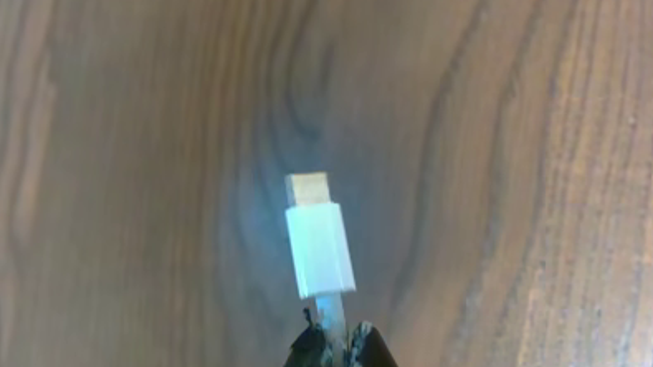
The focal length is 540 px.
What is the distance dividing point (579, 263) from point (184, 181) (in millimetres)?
184

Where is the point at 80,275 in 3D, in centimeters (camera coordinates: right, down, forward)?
(-13.6, 5.1, 29.7)

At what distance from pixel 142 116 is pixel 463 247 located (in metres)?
0.181

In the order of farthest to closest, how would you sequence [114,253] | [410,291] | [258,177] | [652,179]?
[114,253] > [258,177] > [410,291] > [652,179]

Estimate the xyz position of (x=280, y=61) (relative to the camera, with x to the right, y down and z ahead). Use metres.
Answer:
(-0.022, -0.057, 0.253)

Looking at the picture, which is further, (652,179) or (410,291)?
(410,291)

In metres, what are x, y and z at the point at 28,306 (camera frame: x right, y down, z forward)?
(-0.173, 0.072, 0.312)

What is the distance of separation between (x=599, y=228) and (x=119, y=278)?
22.9 centimetres

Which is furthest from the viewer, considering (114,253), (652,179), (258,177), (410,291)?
(114,253)

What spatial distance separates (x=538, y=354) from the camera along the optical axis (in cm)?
19.3

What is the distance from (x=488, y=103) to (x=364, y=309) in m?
0.098

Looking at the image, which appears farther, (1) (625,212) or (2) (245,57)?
(2) (245,57)

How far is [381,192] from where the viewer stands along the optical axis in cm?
22.5

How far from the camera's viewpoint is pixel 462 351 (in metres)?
0.204

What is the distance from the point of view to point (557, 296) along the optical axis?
19.2cm

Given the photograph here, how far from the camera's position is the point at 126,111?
11.54 inches

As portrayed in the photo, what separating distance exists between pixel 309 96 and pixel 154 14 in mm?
111

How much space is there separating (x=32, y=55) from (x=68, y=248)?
126 mm

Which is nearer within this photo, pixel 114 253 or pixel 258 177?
pixel 258 177

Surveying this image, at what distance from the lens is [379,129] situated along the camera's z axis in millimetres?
228

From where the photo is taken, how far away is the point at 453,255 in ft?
0.688

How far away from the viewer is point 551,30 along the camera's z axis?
0.202 metres

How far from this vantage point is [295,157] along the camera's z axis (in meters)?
0.245
